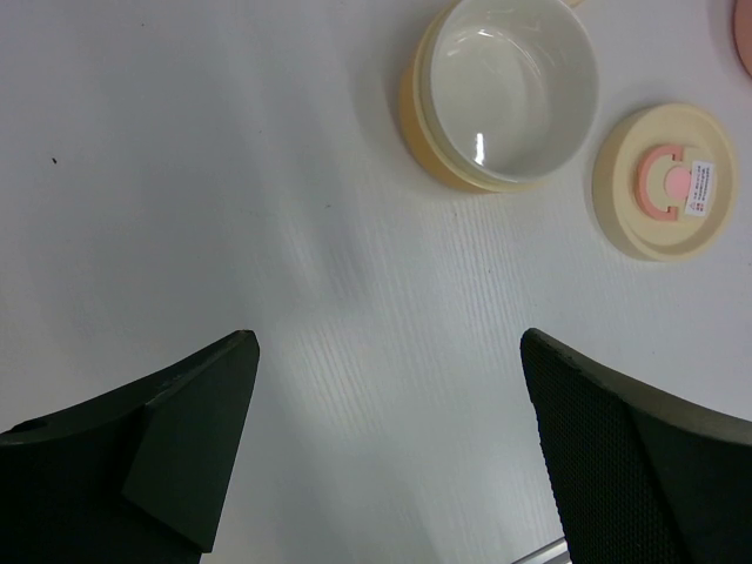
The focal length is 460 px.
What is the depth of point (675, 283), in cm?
36.2
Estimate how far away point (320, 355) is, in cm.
29.2
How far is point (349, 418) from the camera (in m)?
0.30
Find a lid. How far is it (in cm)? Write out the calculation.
Position in the image: (664, 175)
Edges: (665, 106), (665, 260)
Span in the image = 260 - 106 = 154 px
Real span ≈ 11.1 cm
Depth = focal length * real span / span in the image = 460 * 11.1 / 154 = 33.2 cm
